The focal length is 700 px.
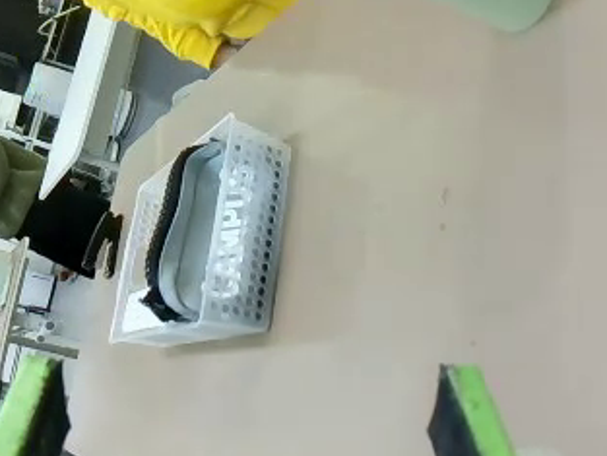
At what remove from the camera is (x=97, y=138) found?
2.086 metres

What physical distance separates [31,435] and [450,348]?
1.146 ft

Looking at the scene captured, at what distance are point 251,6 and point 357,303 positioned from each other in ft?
1.708

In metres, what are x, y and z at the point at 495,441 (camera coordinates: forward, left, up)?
(0.113, -0.033, -0.036)

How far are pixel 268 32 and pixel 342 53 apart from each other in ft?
0.688

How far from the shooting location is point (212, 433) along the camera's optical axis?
2.275 ft

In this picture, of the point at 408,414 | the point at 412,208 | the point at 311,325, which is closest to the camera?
the point at 408,414

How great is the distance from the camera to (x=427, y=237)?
1.586 ft

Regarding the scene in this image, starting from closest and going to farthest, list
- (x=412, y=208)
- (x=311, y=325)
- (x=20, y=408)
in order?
1. (x=20, y=408)
2. (x=412, y=208)
3. (x=311, y=325)

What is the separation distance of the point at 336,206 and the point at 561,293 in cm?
26.4

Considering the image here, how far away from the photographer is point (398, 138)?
0.543 metres

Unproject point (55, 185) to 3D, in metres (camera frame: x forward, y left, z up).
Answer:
(2.288, 0.851, 0.140)

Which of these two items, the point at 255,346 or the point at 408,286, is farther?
the point at 255,346

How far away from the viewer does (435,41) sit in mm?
530

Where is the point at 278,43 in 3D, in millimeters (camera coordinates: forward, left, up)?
(805, 27, 217)

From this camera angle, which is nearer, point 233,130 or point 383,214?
point 383,214

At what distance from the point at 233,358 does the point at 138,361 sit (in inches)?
11.97

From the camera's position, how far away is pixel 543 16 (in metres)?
0.425

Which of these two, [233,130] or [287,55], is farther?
[287,55]

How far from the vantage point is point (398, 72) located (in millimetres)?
566

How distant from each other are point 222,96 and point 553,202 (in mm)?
616

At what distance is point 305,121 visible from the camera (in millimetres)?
693

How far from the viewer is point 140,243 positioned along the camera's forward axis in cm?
87.6
